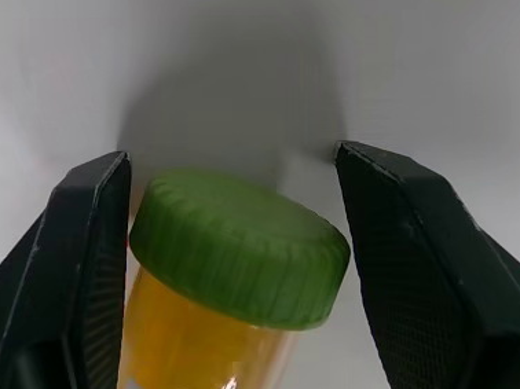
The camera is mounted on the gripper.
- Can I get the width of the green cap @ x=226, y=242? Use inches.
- about 1.3 inches
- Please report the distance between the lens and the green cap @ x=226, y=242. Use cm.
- about 8.0 centimetres
